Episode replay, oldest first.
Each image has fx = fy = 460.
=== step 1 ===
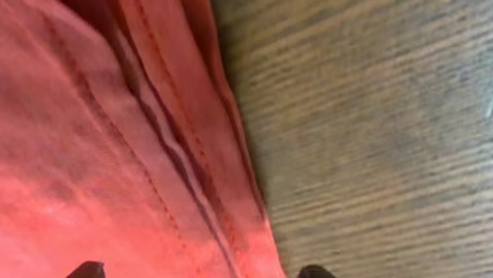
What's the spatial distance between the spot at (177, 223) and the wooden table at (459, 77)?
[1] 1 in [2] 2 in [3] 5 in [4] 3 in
4
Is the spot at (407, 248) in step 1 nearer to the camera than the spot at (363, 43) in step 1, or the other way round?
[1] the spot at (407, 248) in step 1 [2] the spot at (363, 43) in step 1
2
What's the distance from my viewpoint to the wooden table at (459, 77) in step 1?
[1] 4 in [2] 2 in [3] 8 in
1
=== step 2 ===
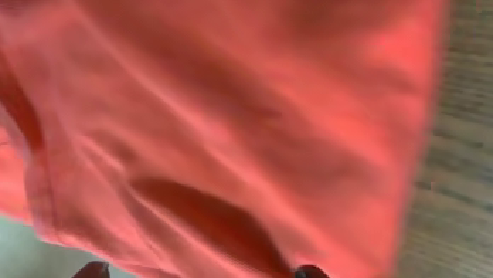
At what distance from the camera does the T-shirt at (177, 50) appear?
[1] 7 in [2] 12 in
1
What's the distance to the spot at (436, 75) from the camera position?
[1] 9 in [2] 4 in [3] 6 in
3
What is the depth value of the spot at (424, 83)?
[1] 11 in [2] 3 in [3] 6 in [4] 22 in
3
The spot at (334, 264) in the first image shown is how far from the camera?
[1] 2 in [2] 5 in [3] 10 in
2
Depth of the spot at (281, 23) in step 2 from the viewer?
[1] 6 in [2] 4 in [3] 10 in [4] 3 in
1
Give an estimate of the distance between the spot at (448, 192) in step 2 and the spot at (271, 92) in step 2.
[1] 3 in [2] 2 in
1
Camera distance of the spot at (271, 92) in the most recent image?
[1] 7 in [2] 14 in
1
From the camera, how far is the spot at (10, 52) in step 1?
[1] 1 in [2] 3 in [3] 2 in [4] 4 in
4
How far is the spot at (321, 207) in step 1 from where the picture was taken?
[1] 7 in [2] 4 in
2
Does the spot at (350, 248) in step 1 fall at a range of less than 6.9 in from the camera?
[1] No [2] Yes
2
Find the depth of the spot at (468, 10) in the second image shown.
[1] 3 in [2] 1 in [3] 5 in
3
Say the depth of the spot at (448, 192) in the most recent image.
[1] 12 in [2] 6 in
2
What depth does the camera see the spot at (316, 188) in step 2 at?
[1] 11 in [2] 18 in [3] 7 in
3
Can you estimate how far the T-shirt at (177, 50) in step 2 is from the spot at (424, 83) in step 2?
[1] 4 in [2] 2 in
1
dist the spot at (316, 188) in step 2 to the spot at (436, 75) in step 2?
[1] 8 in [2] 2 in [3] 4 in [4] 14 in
2
